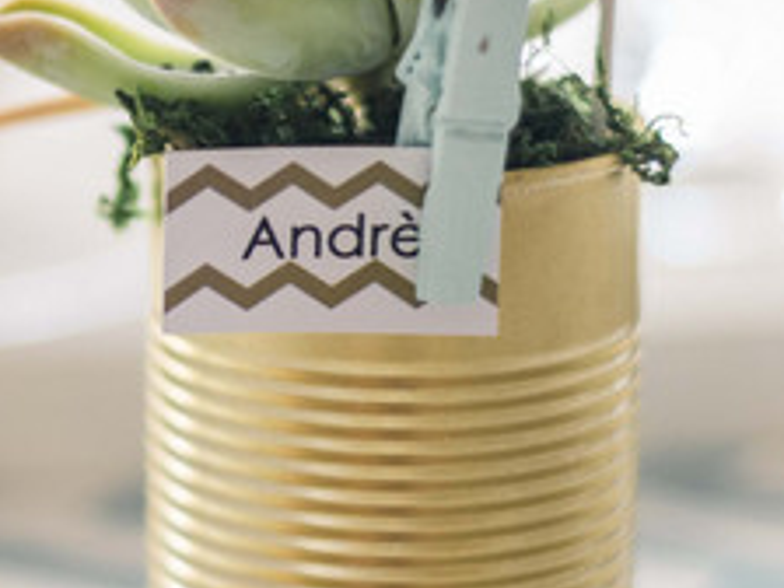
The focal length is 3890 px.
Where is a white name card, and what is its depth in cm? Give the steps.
Location: (302, 246)
Edges: (162, 225), (498, 271)
Apparent size = √((498 − 162)² + (271 − 225)²) = 339 px
True size ≈ 5.0 cm
Depth = focal length × true size ÷ apparent size = 3890 × 5.0 ÷ 339 = 57.4 cm
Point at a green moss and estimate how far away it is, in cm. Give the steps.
Location: (372, 120)
Edges: (127, 134), (659, 127)
Apparent size = √((659 − 127)² + (134 − 127)²) = 532 px
True size ≈ 8.1 cm
Depth = focal length × true size ÷ apparent size = 3890 × 8.1 ÷ 532 = 59.2 cm
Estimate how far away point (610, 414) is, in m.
0.600
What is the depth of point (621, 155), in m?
0.593
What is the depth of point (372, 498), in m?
0.582
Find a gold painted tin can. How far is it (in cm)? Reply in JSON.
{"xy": [400, 586], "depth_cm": 58.5}
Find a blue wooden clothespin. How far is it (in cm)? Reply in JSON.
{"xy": [470, 64], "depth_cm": 56.1}
